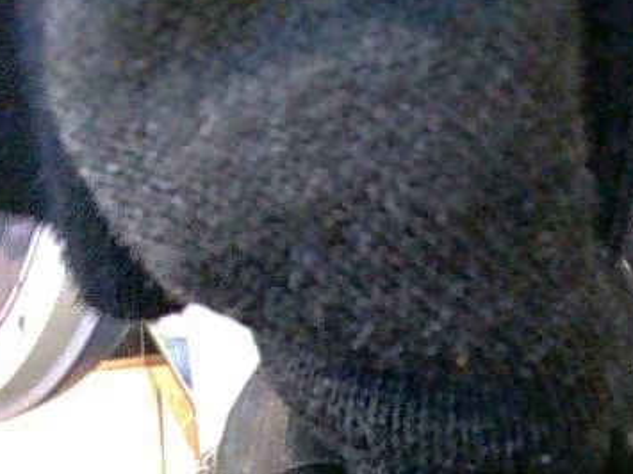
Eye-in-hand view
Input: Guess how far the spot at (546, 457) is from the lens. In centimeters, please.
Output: about 5.3 centimeters
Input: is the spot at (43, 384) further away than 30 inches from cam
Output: no
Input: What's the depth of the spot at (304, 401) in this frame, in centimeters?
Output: about 5.7 centimeters
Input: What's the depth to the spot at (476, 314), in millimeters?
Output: about 52 millimeters
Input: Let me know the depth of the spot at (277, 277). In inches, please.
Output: about 2.1 inches
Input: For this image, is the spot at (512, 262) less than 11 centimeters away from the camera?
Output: yes
